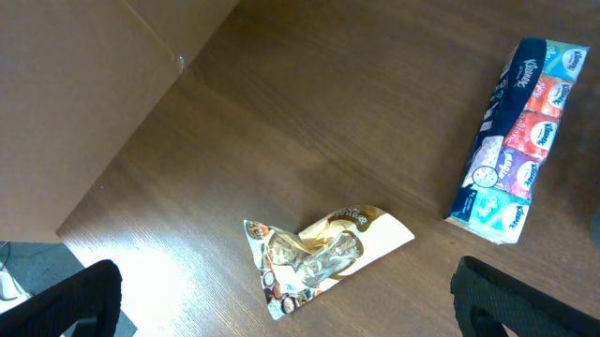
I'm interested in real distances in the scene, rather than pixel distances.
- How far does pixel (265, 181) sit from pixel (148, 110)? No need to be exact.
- 28 centimeters
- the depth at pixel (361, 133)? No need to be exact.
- 47 centimeters
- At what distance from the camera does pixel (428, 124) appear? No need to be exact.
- 45 centimeters
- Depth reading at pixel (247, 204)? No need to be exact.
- 48 centimeters
